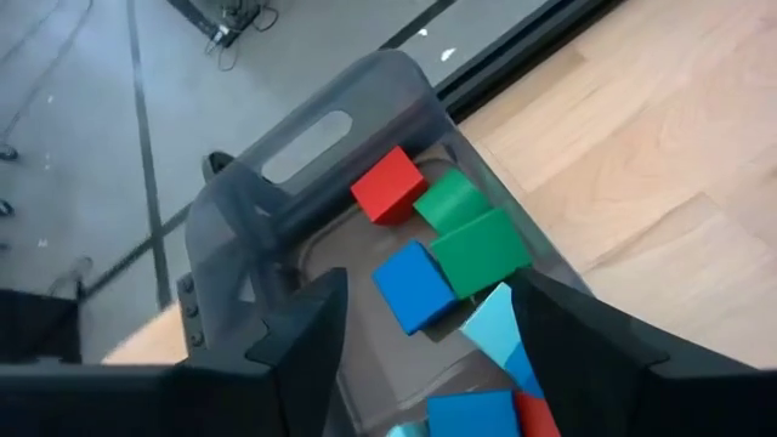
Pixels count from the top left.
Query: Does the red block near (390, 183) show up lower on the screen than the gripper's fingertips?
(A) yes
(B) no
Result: B
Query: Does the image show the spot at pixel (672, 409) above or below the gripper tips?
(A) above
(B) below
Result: B
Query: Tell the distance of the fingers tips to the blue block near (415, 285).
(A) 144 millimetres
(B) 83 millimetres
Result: B
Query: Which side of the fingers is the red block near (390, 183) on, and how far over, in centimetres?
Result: 1.1 centimetres left
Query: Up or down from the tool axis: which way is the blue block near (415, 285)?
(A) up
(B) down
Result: B
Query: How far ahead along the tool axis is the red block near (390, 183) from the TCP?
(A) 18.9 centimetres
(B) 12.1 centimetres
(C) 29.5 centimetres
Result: B
